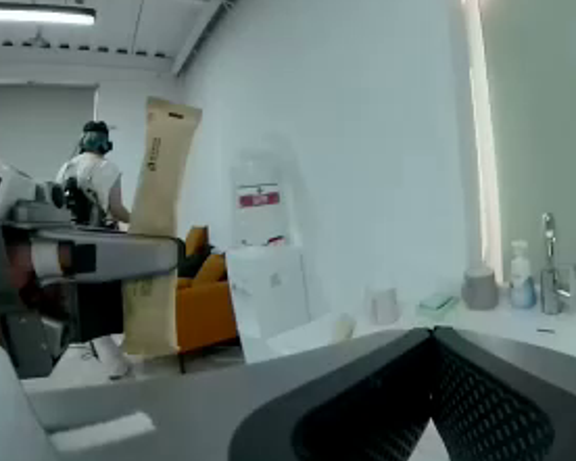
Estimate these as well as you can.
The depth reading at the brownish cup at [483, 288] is 0.65 m.
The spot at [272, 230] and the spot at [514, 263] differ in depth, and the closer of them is the spot at [514, 263].
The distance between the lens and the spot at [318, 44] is 1.34 m.
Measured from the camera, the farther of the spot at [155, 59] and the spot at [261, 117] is the spot at [155, 59].
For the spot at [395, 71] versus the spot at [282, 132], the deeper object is the spot at [282, 132].
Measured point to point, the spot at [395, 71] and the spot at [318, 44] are 0.57 m apart.
